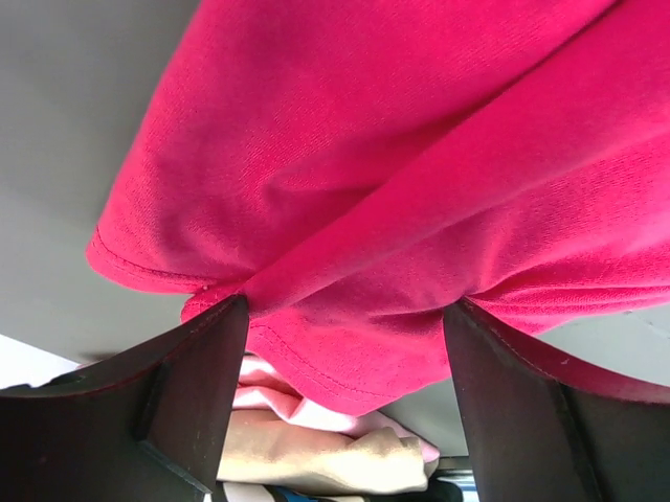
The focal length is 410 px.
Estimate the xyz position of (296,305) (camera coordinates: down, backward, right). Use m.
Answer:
(0.019, -0.146, -0.016)

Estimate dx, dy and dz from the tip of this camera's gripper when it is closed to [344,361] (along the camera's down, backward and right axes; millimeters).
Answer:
(25, -15, 1)

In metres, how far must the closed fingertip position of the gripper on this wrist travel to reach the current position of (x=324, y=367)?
0.034

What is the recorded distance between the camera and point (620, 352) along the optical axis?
0.163m

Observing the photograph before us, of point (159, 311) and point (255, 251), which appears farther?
point (159, 311)

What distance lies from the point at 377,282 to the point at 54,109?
106 mm

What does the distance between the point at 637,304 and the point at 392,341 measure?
0.261 feet

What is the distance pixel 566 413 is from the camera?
65mm

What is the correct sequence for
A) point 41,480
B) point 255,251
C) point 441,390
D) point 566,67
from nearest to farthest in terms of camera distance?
1. point 41,480
2. point 566,67
3. point 255,251
4. point 441,390

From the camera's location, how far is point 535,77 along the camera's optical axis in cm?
8.2

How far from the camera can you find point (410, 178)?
0.101m

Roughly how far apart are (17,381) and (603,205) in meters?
0.420

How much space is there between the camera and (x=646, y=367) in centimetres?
16.9

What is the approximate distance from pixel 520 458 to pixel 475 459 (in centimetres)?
3.2

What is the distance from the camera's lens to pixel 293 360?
0.165 meters

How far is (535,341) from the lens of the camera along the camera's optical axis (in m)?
0.097

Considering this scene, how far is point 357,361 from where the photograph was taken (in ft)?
0.537

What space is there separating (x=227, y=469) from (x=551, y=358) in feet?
0.687

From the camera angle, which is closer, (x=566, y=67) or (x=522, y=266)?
(x=566, y=67)

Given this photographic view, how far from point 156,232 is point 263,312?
0.147 feet

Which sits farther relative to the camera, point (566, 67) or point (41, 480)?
point (566, 67)

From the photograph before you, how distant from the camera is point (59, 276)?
0.638 ft

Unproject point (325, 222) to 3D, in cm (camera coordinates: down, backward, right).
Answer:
(-0.9, -12.0, -0.5)

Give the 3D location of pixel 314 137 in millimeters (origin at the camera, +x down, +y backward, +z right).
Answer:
(-28, -101, -6)

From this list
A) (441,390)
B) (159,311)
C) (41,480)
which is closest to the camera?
(41,480)

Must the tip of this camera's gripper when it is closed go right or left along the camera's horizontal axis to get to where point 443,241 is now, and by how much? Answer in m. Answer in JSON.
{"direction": "right", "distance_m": 0.029}

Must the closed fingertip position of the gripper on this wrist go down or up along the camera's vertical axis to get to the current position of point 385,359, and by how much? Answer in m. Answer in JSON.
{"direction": "down", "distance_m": 0.024}
